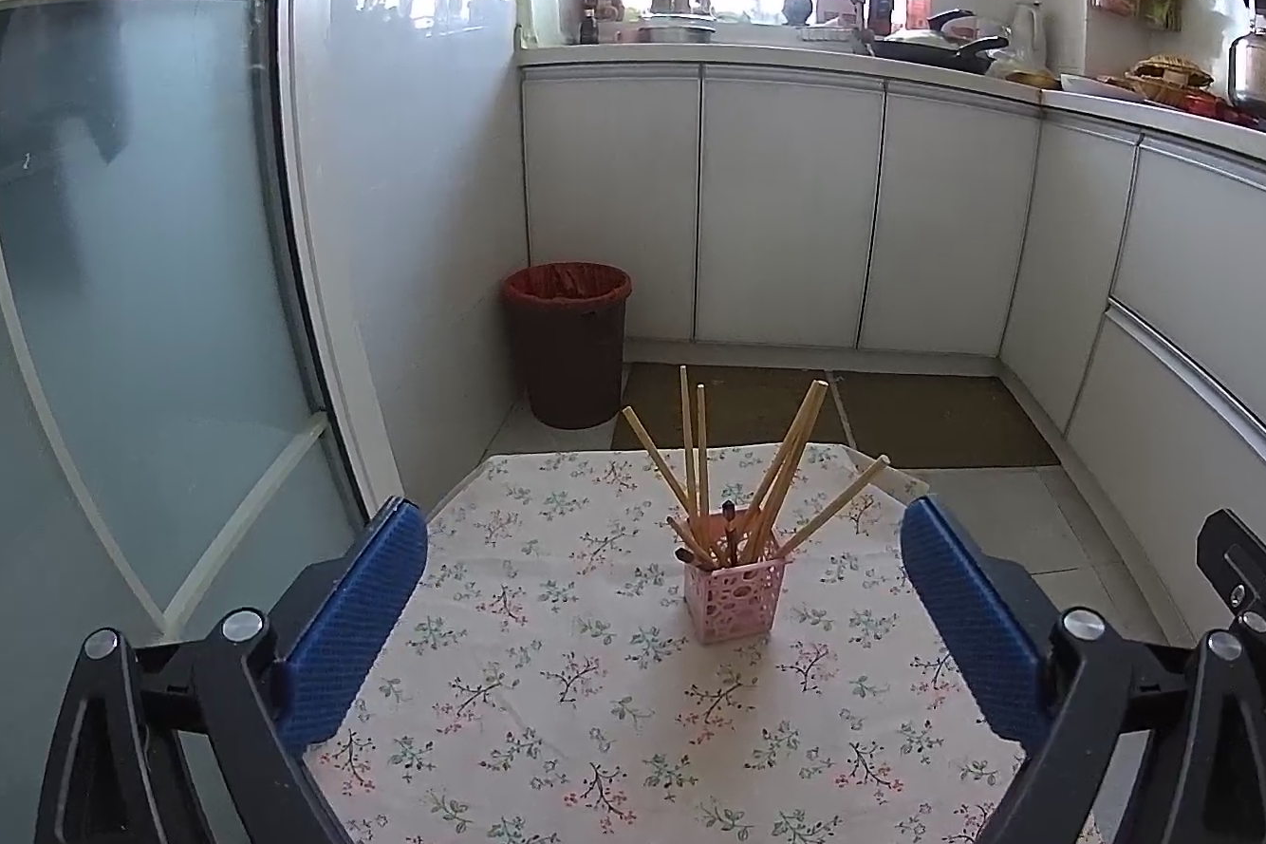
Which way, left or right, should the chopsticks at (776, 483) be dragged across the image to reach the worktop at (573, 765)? left
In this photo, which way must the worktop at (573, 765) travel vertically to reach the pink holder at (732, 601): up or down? up
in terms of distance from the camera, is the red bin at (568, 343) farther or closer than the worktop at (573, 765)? farther
